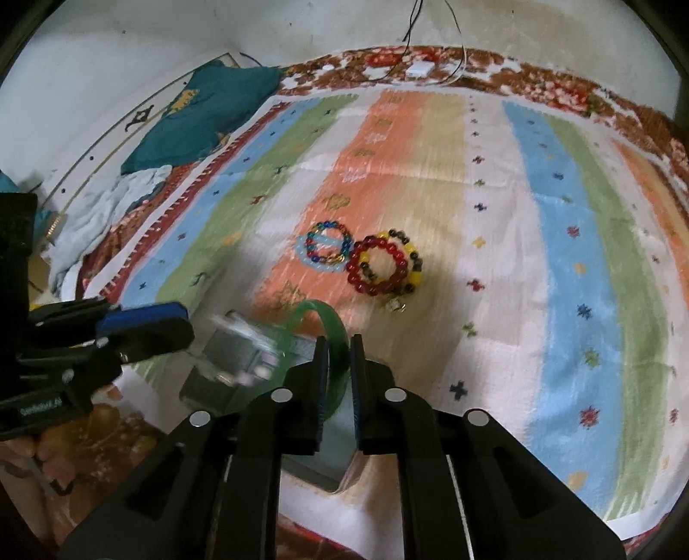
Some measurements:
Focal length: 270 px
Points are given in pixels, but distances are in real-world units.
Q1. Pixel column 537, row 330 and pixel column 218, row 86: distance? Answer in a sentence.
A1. The Euclidean distance from pixel column 537, row 330 to pixel column 218, row 86 measures 109.5 cm.

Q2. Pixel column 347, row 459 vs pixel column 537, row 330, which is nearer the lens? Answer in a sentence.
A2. Of pixel column 347, row 459 and pixel column 537, row 330, the one in front from the camera's view is pixel column 347, row 459.

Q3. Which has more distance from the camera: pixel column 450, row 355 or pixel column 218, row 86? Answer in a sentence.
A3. From the camera's viewpoint, the farther of pixel column 218, row 86 and pixel column 450, row 355 is pixel column 218, row 86.

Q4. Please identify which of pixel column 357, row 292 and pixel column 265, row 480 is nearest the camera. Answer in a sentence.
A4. Checking pixel column 357, row 292 against pixel column 265, row 480, the one with less depth is pixel column 265, row 480.

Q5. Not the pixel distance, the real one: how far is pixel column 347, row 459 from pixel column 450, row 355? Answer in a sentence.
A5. The vector from pixel column 347, row 459 to pixel column 450, row 355 has a length of 12.5 cm.

